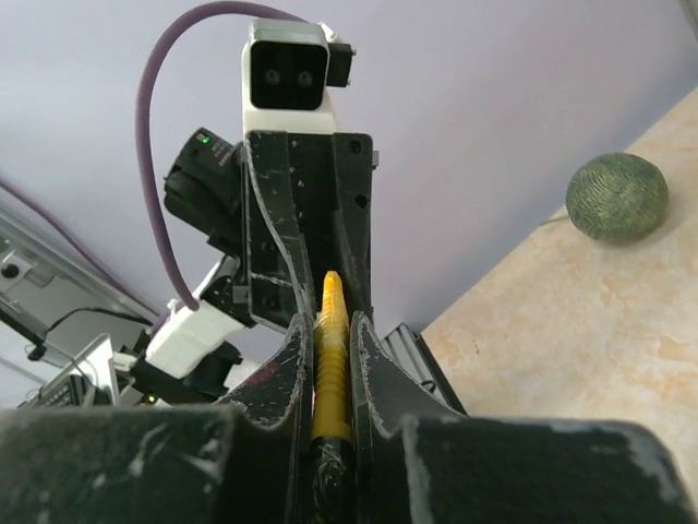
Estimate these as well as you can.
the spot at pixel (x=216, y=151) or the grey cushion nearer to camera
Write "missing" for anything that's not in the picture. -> missing
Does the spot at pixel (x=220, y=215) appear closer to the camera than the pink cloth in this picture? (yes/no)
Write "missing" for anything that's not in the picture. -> missing
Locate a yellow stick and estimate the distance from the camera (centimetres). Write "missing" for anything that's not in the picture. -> (x=331, y=355), 11 cm
